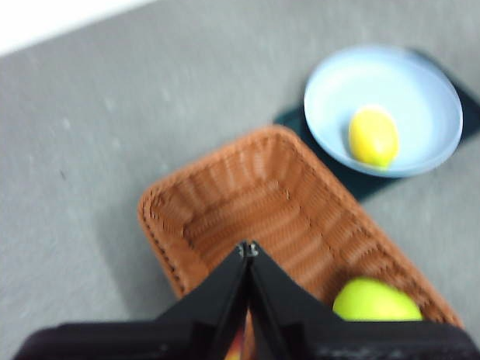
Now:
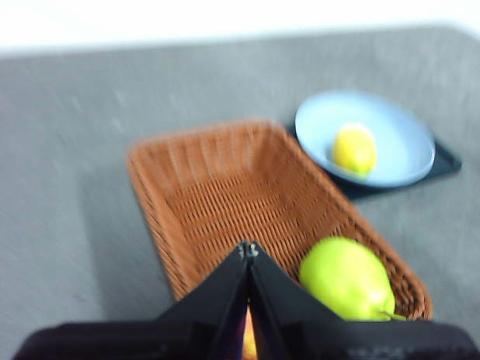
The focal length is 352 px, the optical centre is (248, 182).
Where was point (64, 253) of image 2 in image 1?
[103, 311]
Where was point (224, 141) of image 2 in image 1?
[233, 158]
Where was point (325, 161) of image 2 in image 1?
[341, 156]
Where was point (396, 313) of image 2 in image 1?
hidden
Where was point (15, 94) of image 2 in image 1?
[2, 124]
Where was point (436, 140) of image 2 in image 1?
[461, 89]
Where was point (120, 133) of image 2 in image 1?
[121, 152]
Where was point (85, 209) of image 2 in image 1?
[109, 256]
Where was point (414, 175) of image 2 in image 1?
[440, 151]
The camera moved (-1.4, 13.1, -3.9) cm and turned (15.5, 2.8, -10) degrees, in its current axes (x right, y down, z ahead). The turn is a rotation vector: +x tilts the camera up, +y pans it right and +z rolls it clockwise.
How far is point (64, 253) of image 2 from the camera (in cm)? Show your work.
In image 1: (103, 311)
Lens distortion: small
Without the rotation = (103, 311) rotated by (-15.5, -2.8, 10) degrees = (26, 403)
Disparity in y = 403 - 253 = 150 px
Pixels from centre = 403 - 182 = 221 px
Depth = (focal length × move down - pixels from centre × move ahead) / disparity = (352 × 13.1 - 221 × (-3.9)) / 150 = (4611.2 - (-861.9)) / 150 = 5473.1 / 150 = 36.5 cm
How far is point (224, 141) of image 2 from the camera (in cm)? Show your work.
In image 1: (233, 158)
Lens distortion: small
Without the rotation = (233, 158) rotated by (-15.5, -2.8, 10) degrees = (211, 250)
Disparity in y = 250 - 141 = 109 px
Pixels from centre = 250 - 182 = 68 px
Depth = (focal length × move down - pixels from centre × move ahead) / disparity = (352 × 13.1 - 68 × (-3.9)) / 109 = (4611.2 - (-265.2)) / 109 = 4876.4 / 109 = 44.7 cm
